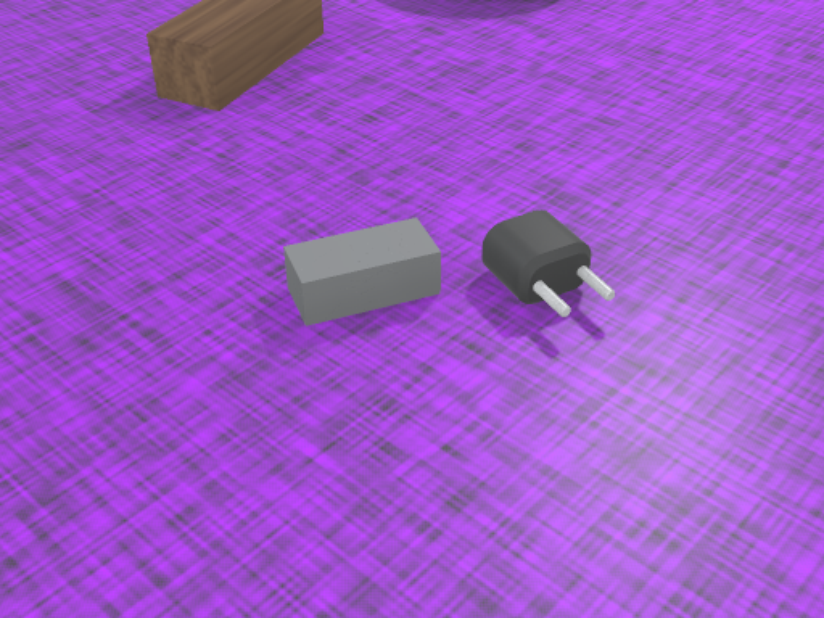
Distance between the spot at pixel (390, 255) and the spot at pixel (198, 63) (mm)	179
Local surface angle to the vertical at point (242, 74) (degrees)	0
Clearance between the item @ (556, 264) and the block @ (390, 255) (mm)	19
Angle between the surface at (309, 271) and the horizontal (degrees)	0
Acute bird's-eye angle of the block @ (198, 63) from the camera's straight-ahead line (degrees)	26
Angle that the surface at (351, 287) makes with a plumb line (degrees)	0
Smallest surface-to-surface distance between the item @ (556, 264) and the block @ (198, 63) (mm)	179
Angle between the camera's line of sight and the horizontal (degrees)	38
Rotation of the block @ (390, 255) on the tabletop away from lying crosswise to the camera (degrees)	21
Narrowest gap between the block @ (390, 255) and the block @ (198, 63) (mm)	151
